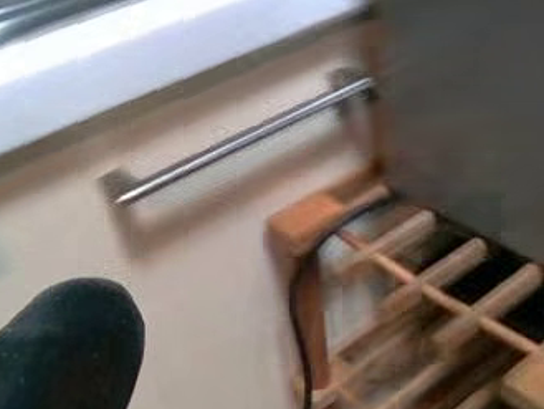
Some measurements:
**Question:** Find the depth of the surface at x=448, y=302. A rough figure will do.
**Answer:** roughly 42 cm

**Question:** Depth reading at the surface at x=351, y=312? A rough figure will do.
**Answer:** roughly 55 cm

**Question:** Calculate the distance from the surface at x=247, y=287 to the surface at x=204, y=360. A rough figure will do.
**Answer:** roughly 6 cm

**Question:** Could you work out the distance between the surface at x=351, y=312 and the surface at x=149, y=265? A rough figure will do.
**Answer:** roughly 19 cm

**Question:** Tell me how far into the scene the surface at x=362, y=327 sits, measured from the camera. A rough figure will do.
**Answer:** roughly 57 cm

